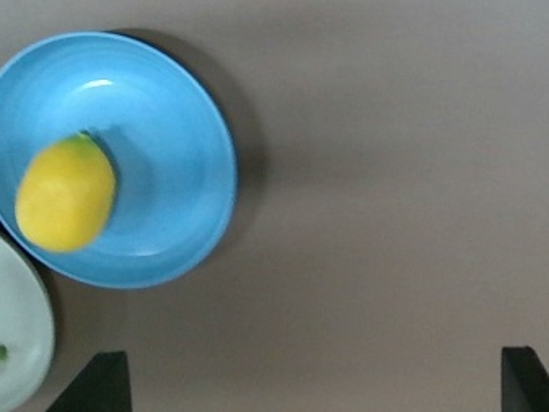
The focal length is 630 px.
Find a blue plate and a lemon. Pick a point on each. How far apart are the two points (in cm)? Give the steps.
Blue plate: pixel (106, 85), depth ≈ 46.4 cm
Lemon: pixel (67, 189), depth ≈ 43.0 cm
Offset in the image plane ≈ 7.5 cm
Depth offset = 46.4 - 43.0 = 3.4 cm
Distance = sqrt(offset in the image plane^2 + depth offset^2) = sqrt(7.5^2 + 3.4^2) = 8.2 cm
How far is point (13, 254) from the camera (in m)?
0.500
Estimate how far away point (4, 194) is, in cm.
47.7
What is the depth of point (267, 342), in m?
0.520
